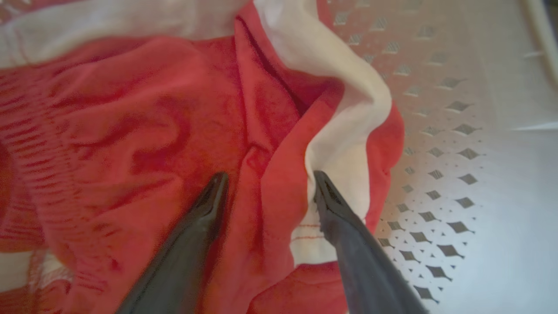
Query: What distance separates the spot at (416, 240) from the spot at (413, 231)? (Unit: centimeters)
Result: About 0.5 centimetres, straight-line.
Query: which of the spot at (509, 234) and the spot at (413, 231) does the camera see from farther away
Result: The spot at (413, 231) is deeper.
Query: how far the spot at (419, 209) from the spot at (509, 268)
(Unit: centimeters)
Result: It's about 4.4 centimetres.
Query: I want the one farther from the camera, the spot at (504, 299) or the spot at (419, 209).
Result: The spot at (419, 209) sits farther back.
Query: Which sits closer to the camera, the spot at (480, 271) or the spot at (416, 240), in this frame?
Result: The spot at (480, 271) is the nearer one.
